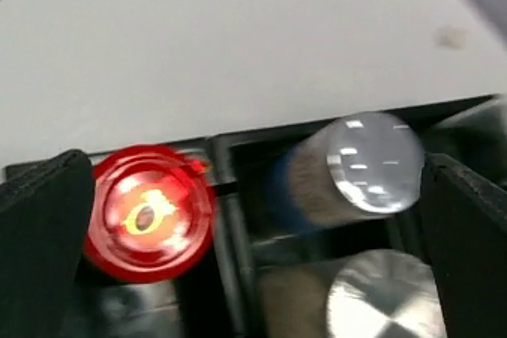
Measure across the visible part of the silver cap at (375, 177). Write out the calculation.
Real size: about 5.5 cm
Opposite edges: (375, 113), (375, 214)
Size in pixels = 214 - 113 = 101 px
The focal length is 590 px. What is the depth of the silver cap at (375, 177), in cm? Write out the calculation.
Distance from the camera = focal length * real size / size in pixels = 590 * 5.5 / 101 = 32.1 cm
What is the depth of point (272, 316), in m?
0.38
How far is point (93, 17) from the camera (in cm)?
44.3
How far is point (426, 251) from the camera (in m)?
0.40
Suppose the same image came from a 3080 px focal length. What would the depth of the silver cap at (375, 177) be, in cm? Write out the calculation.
Distance from the camera = focal length * real size / size in pixels = 3080 * 5.5 / 101 = 167.7 cm
